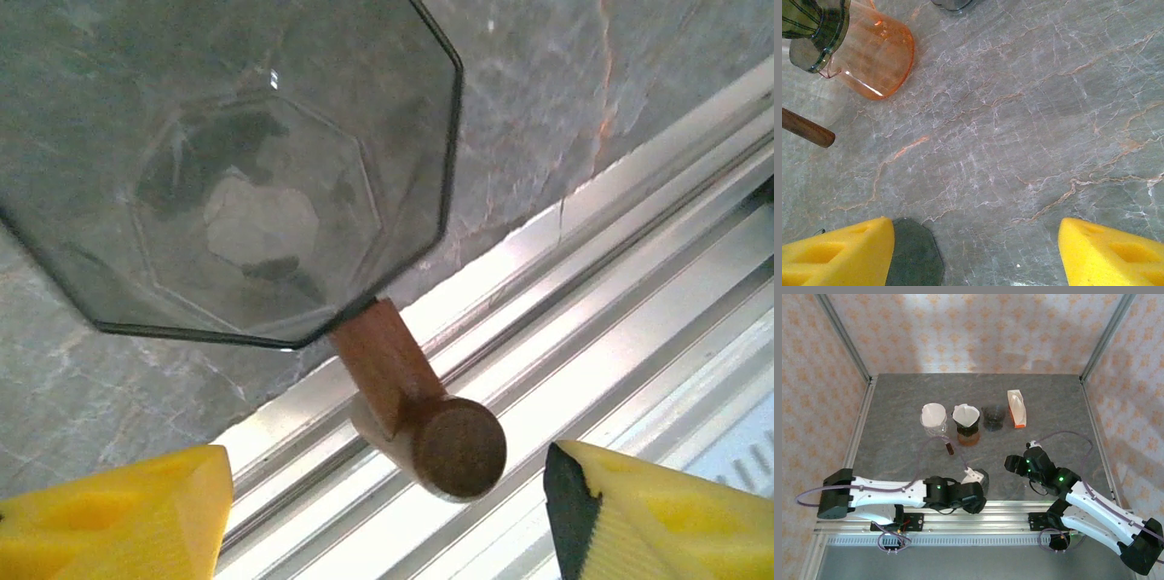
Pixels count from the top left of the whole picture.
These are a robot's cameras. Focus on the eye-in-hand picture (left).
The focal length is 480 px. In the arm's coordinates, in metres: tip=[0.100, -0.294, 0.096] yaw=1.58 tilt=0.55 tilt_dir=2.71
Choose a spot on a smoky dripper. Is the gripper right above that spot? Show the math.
Smoky dripper: at (230, 156)
Spot straight below the gripper: (387, 467)
Gap right in the image ~ -0.035 m
Gap up in the image ~ 0.087 m
Image right, in the arm's axes = (cos(yaw), sin(yaw)) = (cos(1.58), sin(1.58)) = (-0.009, 1.000)
Image up, in the arm's axes = (-sin(yaw), cos(yaw)) = (-1.000, -0.009)
Move = gap right * image right + gap up * image up = -0.035 * (-0.009, 1.000) + 0.087 * (-1.000, -0.009) = (-0.087, -0.036) m
New position = tip + move = (0.100, -0.294) + (-0.087, -0.036) = (0.013, -0.330) m
Length of the move = sqrt((-0.087)**2 + (-0.036)**2) = 0.094 m
Lined up (within 0.02 m)? 0.094 >= 0.02, so no
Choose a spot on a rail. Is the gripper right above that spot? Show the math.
Rail: at (654, 278)
Spot straight below the gripper: (387, 467)
Gap right in the image ~ 0.139 m
Gap up in the image ~ 0.044 m
Image right, in the arm's axes = (cos(yaw), sin(yaw)) = (cos(1.58), sin(1.58)) = (-0.009, 1.000)
Image up, in the arm's axes = (-sin(yaw), cos(yaw)) = (-1.000, -0.009)
Move = gap right * image right + gap up * image up = 0.139 * (-0.009, 1.000) + 0.044 * (-1.000, -0.009) = (-0.045, 0.139) m
New position = tip + move = (0.100, -0.294) + (-0.045, 0.139) = (0.055, -0.155) m
Length of the move = sqrt((-0.045)**2 + 0.139**2) = 0.146 m
Lined up (within 0.02 m)? 0.146 >= 0.02, so no
